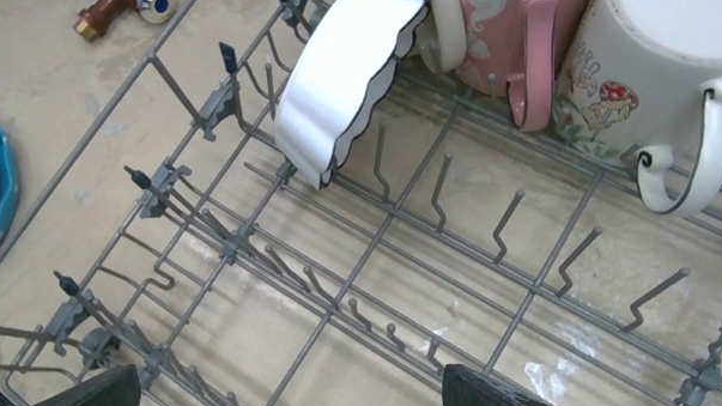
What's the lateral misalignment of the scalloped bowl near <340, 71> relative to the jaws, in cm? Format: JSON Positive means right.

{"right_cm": 2.9}

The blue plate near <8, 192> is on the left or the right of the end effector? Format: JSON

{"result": "left"}

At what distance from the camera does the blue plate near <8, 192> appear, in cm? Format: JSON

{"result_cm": 47.0}

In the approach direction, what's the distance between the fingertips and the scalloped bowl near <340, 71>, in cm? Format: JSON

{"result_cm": 18.9}

